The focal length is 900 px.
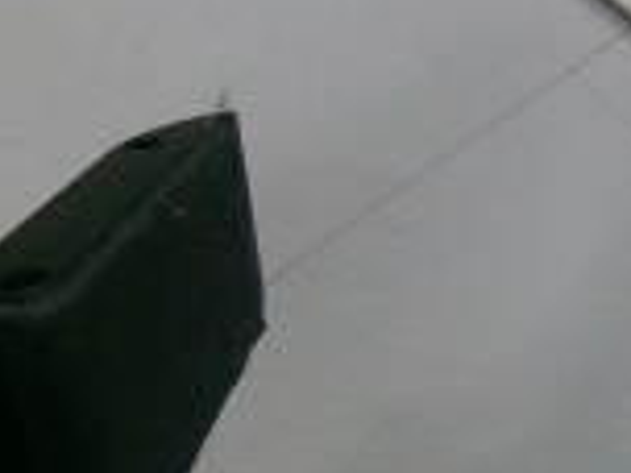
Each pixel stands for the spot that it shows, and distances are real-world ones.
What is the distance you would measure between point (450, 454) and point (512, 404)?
0.014 m

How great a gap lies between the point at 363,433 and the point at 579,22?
0.106 meters

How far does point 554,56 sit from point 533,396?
0.081m

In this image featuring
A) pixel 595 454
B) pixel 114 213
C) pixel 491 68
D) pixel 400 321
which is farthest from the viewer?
pixel 491 68

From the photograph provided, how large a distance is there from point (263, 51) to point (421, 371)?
8.8 cm

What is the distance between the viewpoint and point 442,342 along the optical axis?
0.170 meters

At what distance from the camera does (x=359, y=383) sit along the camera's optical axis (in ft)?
0.557

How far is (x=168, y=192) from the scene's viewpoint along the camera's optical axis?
0.089 m

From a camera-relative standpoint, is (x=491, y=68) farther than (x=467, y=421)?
Yes

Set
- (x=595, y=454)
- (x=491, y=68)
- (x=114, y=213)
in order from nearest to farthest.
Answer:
(x=114, y=213)
(x=595, y=454)
(x=491, y=68)

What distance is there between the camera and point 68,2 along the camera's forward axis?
9.29 inches

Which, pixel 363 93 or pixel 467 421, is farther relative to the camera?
pixel 363 93

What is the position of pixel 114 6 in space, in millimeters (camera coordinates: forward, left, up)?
(232, 45, 55)

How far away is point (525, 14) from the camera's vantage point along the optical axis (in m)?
0.206

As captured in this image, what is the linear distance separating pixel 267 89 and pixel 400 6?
0.122 ft

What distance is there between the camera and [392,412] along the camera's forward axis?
165 millimetres

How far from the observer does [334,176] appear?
194 mm

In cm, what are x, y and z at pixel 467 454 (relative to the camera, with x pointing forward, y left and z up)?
(15.8, -2.7, -3.9)

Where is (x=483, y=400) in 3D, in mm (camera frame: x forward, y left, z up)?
(162, -31, -30)

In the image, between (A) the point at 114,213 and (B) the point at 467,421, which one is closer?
(A) the point at 114,213

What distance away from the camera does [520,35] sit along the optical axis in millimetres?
203

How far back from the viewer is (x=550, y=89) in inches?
7.64

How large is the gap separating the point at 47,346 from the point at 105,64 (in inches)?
6.26
